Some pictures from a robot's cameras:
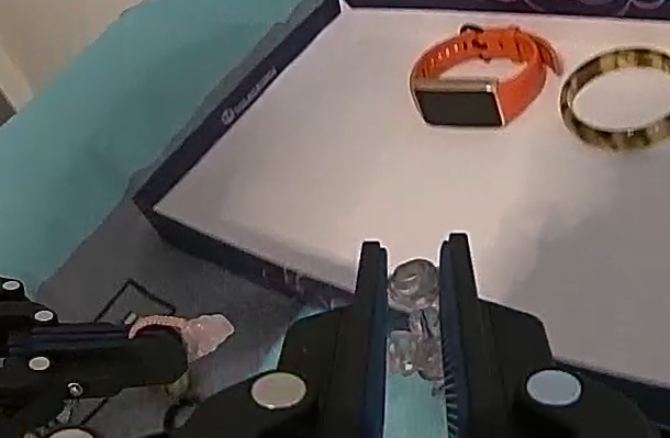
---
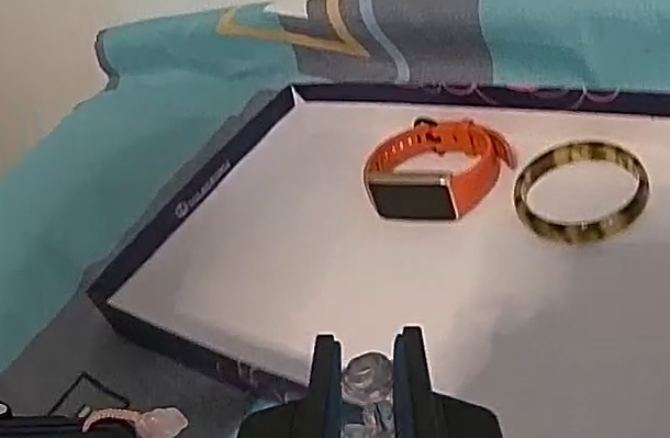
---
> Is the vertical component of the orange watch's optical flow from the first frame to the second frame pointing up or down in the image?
down
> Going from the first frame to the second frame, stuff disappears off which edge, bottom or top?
bottom
